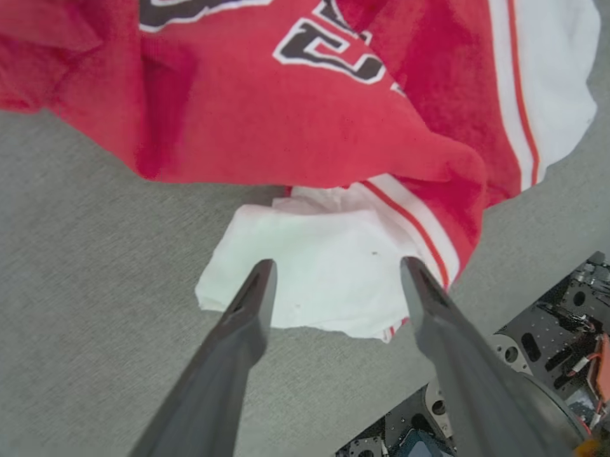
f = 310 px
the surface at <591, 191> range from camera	21.1 cm.
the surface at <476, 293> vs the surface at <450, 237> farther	The surface at <476, 293>.
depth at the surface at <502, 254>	21.2 cm.
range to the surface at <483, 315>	22.8 cm.
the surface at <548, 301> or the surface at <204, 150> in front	The surface at <204, 150>.
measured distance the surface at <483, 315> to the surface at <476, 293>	2.4 cm.
